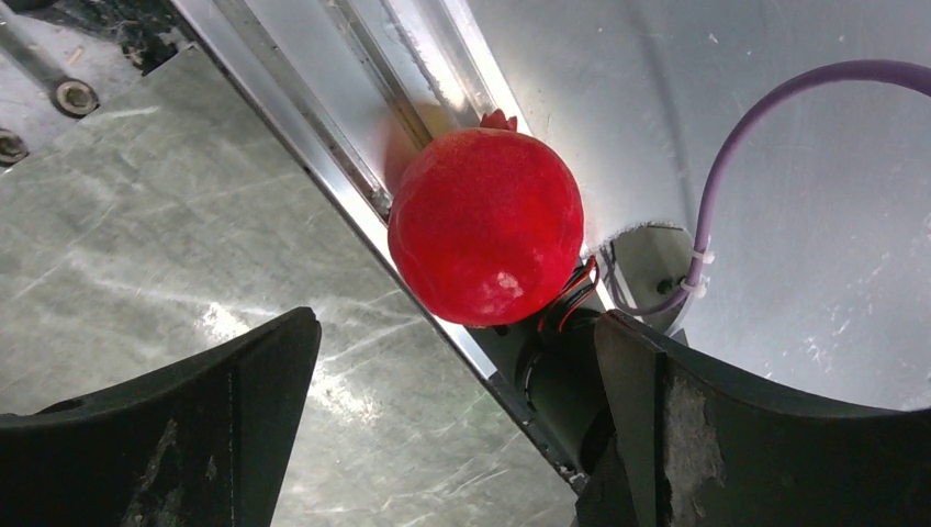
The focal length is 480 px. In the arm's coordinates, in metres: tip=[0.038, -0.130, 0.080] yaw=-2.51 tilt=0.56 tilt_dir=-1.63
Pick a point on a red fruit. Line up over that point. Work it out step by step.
Red fruit: at (486, 227)
Spot straight below the gripper: (398, 234)
Offset right in the picture ≈ 0.015 m
Offset up in the picture ≈ 0.025 m
Picture right, in the arm's axes = (cos(yaw), sin(yaw)) = (cos(-2.51), sin(-2.51)) = (-0.807, -0.590)
Picture up, in the arm's axes = (-sin(yaw), cos(yaw)) = (0.590, -0.807)
Move = offset right × picture right + offset up × picture up = 0.015 × (-0.807, -0.590) + 0.025 × (0.590, -0.807) = (0.003, -0.029) m
New position = tip + move = (0.038, -0.130) + (0.003, -0.029) = (0.041, -0.159) m
Length of the move = √(0.003² + (-0.029)²) = 0.029 m
Lined up before moving (within 0.02 m)? 0.029 ≥ 0.02, so no
